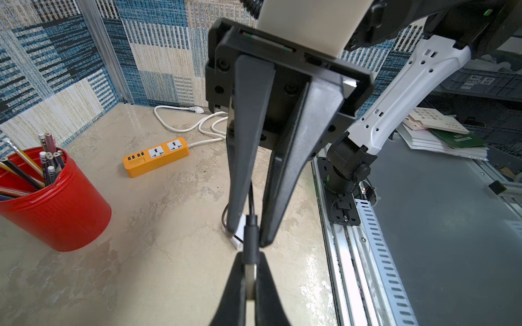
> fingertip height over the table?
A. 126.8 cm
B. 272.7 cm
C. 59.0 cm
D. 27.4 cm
D
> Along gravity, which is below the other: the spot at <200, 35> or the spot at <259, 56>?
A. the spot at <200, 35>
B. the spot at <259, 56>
A
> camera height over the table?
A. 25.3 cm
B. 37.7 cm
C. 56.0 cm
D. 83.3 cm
B
